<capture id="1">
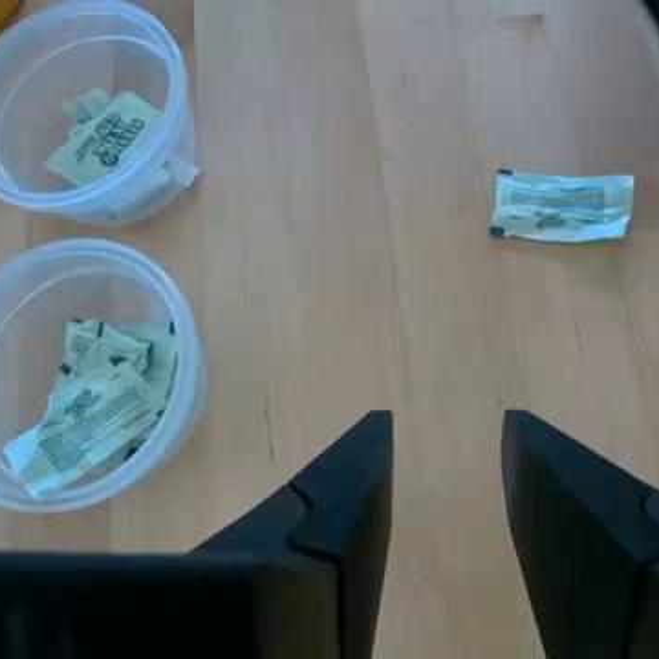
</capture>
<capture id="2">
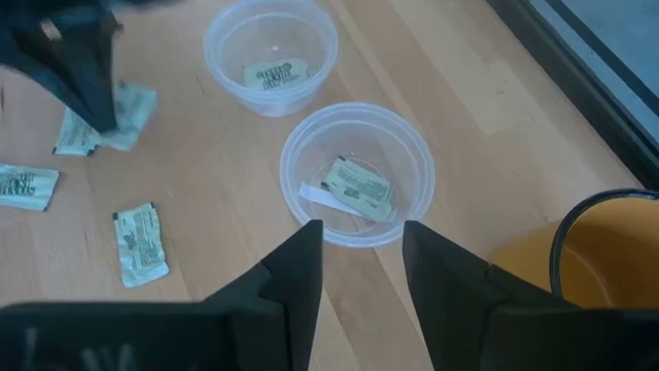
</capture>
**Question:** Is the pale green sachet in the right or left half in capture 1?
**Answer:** right

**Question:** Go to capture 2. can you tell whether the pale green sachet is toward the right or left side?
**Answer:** left

